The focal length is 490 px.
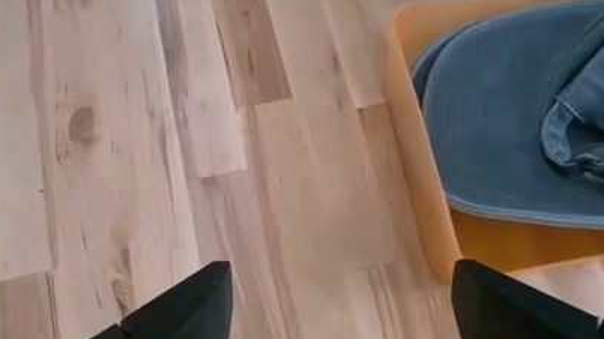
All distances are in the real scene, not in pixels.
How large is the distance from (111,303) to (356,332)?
0.158 m

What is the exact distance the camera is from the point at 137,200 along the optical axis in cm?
33.7

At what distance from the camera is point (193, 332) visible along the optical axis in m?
0.076

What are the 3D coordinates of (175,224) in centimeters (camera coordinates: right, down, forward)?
(-8.6, 3.8, 33.1)

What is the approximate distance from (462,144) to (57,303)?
0.283 metres

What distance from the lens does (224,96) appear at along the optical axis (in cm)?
37.3

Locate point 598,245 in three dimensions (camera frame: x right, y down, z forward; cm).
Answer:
(20.7, 5.3, 33.6)

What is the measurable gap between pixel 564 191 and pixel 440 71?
0.115m

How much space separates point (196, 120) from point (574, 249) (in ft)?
0.932

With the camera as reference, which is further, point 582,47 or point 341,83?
point 341,83

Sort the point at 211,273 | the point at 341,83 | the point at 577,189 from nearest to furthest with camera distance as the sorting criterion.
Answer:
the point at 211,273, the point at 577,189, the point at 341,83

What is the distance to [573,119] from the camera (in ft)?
1.056

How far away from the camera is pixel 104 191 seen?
33.8cm

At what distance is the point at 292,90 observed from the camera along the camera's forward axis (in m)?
0.378

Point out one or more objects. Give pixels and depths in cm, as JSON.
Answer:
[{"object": "grey-blue hat", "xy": [567, 105], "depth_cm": 32.0}, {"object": "orange tray", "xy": [416, 150], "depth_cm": 31.5}]

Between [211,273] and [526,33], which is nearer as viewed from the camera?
[211,273]

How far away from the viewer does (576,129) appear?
0.324m

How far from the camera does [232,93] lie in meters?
0.374
